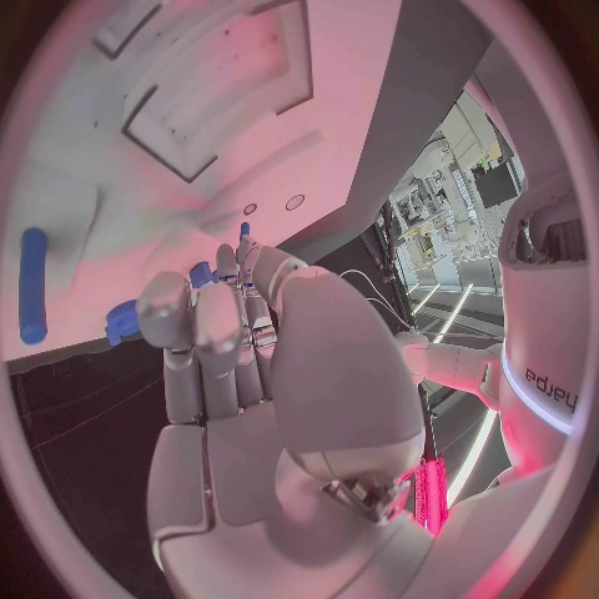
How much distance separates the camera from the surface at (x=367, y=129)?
approx. 11.4 centimeters

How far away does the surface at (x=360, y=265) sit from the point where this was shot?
approx. 67.1 centimeters

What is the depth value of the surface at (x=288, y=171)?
approx. 12.3 centimeters

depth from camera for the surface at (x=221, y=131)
approx. 5.3 centimeters

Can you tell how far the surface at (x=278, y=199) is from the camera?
approx. 15.0 centimeters

